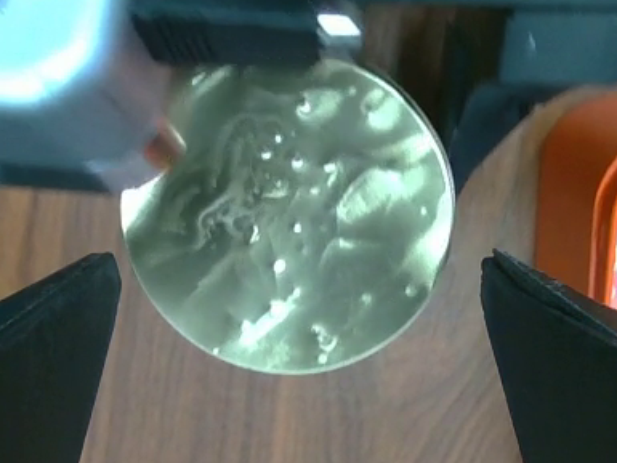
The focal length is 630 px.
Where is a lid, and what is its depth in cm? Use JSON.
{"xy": [289, 218], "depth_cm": 15.1}
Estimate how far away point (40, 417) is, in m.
0.105
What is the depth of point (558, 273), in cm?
20.2
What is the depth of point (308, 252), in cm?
15.3
